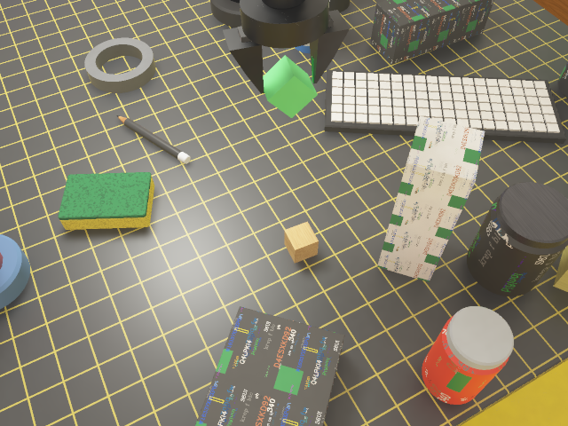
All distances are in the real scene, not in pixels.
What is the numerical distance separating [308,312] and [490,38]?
624 mm

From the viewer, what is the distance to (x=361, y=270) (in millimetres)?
687

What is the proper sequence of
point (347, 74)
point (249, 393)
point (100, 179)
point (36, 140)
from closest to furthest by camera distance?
point (249, 393), point (100, 179), point (36, 140), point (347, 74)

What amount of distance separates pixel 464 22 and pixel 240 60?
562 millimetres

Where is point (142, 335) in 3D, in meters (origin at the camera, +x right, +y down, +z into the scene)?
(-0.166, 0.144, 0.636)

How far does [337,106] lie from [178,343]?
1.411ft

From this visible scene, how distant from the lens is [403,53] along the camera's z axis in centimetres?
90.8

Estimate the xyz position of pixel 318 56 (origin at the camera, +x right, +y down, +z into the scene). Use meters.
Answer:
(0.034, -0.156, 0.539)

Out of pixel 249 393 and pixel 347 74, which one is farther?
pixel 347 74

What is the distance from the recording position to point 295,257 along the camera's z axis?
68.3 cm

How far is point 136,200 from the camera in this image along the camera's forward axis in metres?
0.71

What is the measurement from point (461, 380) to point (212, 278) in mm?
314

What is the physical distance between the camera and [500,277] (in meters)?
0.63

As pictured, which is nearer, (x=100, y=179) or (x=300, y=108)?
(x=300, y=108)

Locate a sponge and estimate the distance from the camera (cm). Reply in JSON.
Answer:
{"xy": [106, 201], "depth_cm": 71.4}

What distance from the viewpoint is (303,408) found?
54.6 centimetres

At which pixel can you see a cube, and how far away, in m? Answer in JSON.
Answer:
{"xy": [301, 241], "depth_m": 0.674}

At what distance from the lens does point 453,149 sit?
0.54 m

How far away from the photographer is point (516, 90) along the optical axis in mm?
856
